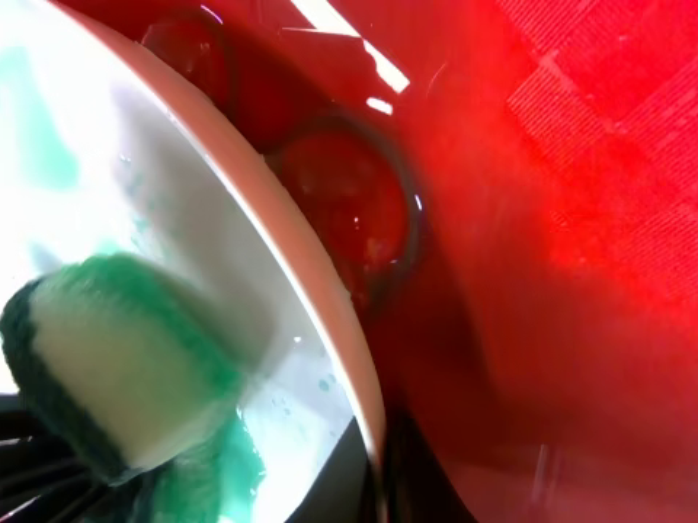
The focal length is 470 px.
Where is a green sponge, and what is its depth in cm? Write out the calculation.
Location: (127, 376)
Edge pixels: (45, 277), (183, 450)
Apparent size = sqrt((183 - 45)**2 + (450 - 277)**2) = 221 px
True size ~ 4.8 cm
Distance from the camera = focal length * true size / apparent size = 470 * 4.8 / 221 = 10.2 cm
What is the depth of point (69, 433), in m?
0.09
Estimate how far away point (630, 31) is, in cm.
5.8
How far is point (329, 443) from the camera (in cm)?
10.7
